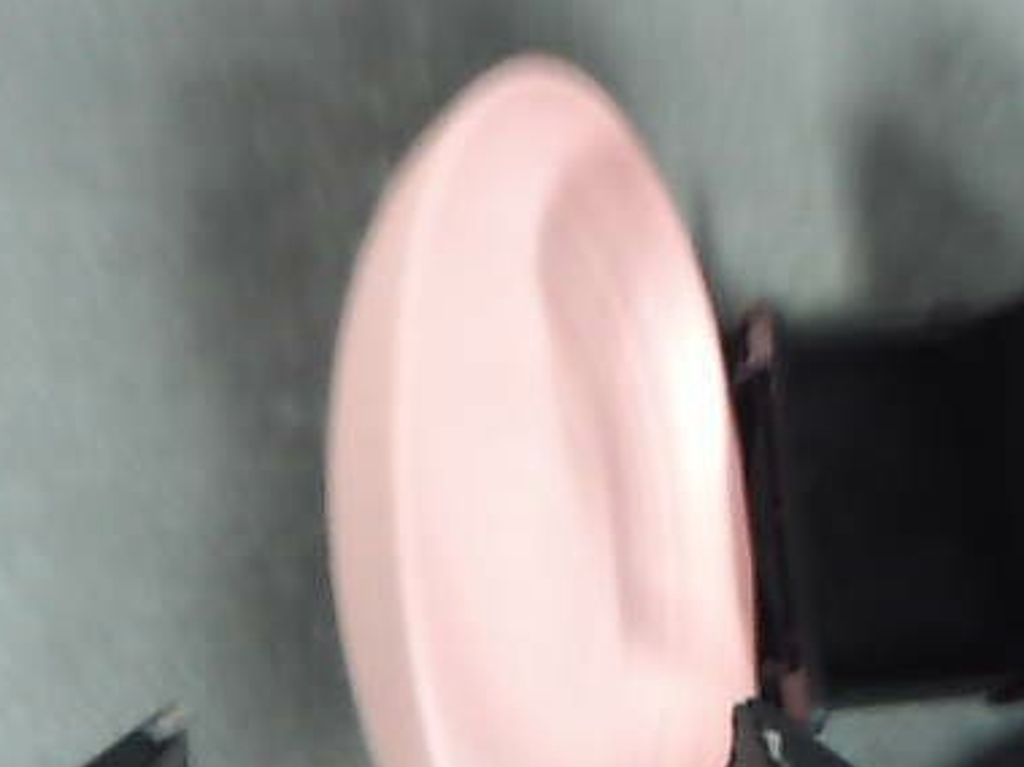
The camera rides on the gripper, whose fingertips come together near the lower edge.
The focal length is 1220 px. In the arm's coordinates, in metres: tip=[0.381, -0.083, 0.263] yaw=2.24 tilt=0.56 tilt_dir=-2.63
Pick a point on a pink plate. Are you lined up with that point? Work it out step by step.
Pink plate: pixel (536, 482)
Where the gripper would land: (430, 726)
Offset right in the image ≈ 0.033 m
Offset up in the image ≈ 0.057 m
Image right, in the arm's axes = (cos(yaw), sin(yaw)) = (cos(2.24), sin(2.24)) = (-0.620, 0.784)
Image up, in the arm's axes = (-sin(yaw), cos(yaw)) = (-0.784, -0.620)
Move = offset right × image right + offset up × image up = 0.033 × (-0.620, 0.784) + 0.057 × (-0.784, -0.620) = (-0.065, -0.009) m
Target = tip + move = (0.381, -0.083) + (-0.065, -0.009) = (0.316, -0.092) m
Distance to move = √((-0.065)² + (-0.009)²) = 0.066 m
Lined up (within 0.02 m)? 0.066 ≥ 0.02, so no
